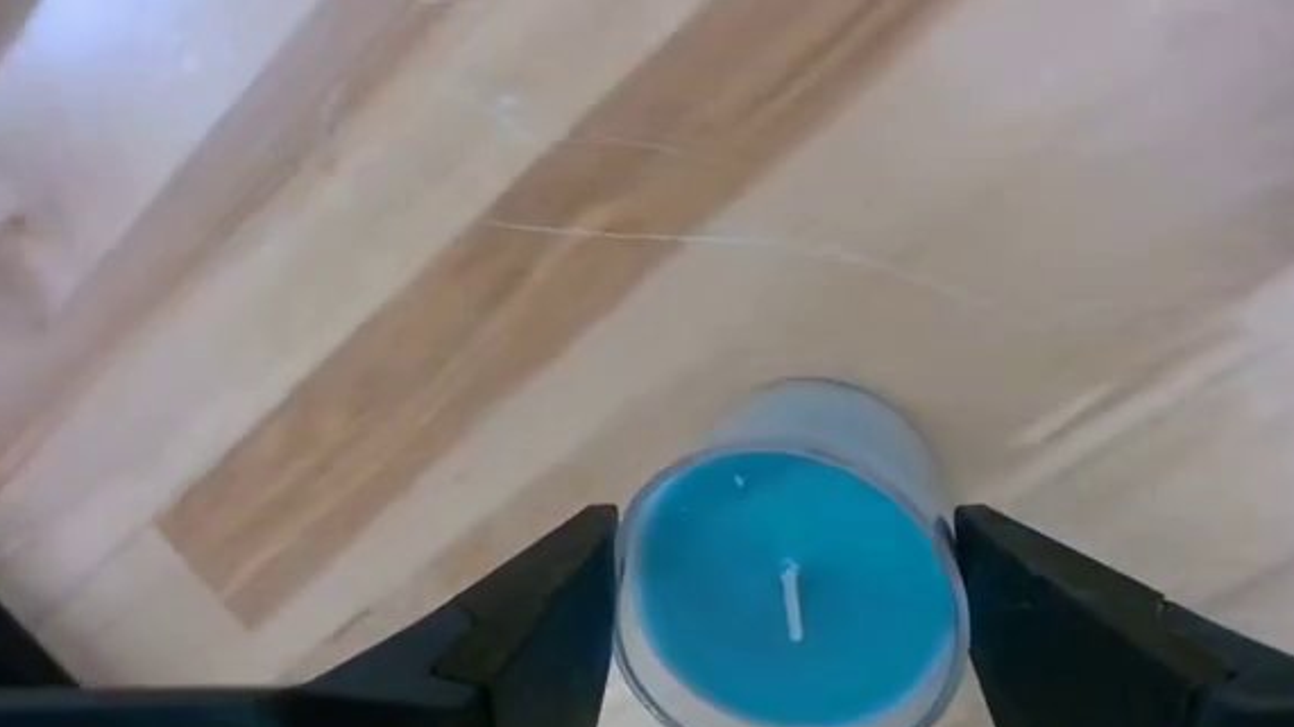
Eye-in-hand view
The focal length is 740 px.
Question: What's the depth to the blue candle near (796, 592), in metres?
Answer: 0.101 metres

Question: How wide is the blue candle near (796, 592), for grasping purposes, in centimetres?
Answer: 4.4 centimetres

